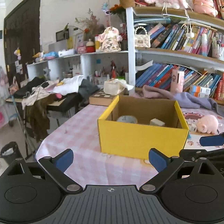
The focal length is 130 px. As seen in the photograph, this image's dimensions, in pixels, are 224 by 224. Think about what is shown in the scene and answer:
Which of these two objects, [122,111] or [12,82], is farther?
[12,82]

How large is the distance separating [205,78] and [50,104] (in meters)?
1.05

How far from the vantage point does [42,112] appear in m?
0.74

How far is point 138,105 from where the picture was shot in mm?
501

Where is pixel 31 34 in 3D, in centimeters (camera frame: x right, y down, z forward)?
(-107.9, -107.4, 125.3)

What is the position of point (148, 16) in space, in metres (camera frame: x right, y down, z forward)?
(0.250, -0.670, 0.693)

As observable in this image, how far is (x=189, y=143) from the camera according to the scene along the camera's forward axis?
39.4 centimetres

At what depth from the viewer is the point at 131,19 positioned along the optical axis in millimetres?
642

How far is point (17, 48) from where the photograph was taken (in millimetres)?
1433

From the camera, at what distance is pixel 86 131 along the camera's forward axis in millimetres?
489

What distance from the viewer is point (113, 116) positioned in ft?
1.50

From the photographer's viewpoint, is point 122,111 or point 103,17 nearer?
point 122,111

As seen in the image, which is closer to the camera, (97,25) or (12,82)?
(97,25)

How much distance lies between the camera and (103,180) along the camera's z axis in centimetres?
38.5

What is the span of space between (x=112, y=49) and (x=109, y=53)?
33.3cm

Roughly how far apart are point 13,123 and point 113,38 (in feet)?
7.69

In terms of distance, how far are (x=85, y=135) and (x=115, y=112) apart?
0.14 m
